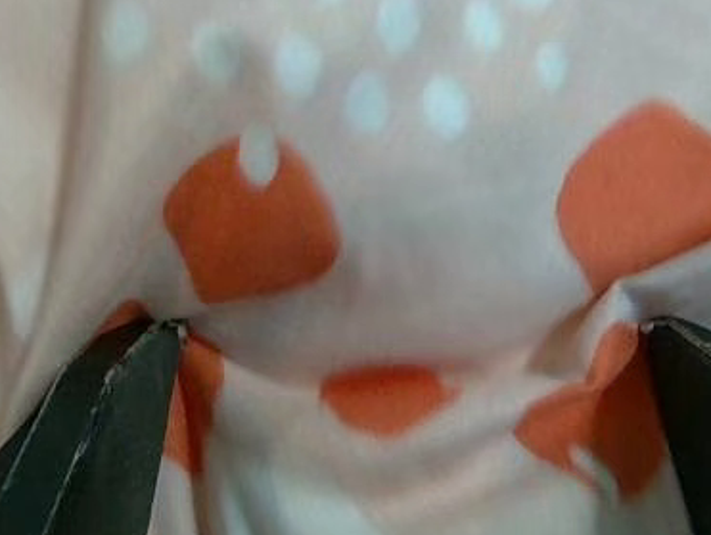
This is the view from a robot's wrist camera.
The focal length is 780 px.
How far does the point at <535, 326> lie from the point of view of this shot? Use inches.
4.1 in

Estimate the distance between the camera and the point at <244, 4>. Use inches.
3.6 in

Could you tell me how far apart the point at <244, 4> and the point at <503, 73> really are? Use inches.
1.3 in

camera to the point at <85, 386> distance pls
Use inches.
3.4 in

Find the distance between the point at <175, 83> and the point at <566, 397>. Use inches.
2.5 in

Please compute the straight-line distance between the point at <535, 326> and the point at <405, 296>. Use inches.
0.7 in

